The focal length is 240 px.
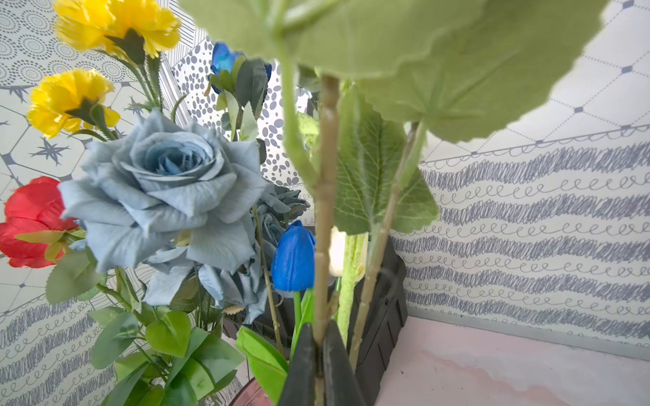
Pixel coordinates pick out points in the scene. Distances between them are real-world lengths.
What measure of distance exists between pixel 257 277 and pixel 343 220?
0.11m

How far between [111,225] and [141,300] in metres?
0.18

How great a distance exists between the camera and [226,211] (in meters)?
0.14

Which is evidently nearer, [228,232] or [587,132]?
[228,232]

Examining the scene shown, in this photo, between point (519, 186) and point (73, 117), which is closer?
point (73, 117)

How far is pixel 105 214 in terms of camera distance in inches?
4.11

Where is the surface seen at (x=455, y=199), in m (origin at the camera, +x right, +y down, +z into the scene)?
(0.200, -0.005, 0.384)

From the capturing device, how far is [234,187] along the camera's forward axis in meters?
0.15

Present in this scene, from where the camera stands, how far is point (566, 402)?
29.9 cm

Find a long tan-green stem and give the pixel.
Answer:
(324, 210)

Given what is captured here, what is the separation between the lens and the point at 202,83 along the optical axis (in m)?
0.57

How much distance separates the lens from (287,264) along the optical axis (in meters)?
0.16

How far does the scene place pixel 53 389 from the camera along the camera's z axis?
425mm

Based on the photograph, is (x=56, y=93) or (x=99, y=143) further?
(x=56, y=93)

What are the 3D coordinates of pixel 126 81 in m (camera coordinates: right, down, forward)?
(-0.468, -0.266, 0.545)

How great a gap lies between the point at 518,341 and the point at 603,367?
0.08 meters

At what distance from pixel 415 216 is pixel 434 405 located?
34.2cm

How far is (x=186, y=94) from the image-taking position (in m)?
0.59
